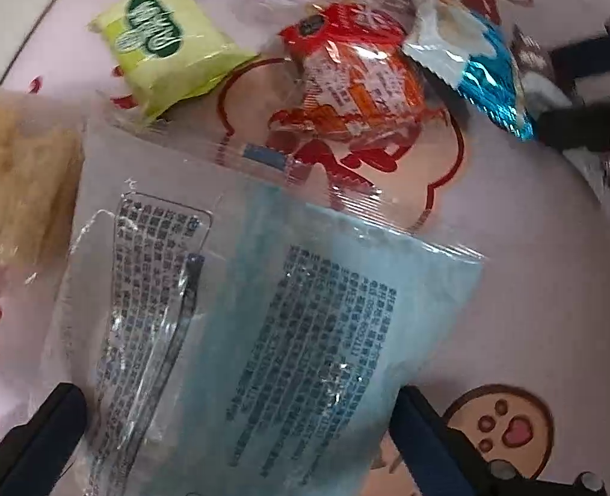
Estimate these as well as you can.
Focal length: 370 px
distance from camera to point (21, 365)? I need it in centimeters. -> 10.5
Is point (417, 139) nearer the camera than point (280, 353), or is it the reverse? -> point (280, 353)
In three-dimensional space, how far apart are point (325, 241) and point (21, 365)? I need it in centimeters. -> 12.1
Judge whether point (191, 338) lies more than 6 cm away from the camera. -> yes
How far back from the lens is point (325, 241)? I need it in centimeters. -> 8.9
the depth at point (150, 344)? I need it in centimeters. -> 8.1
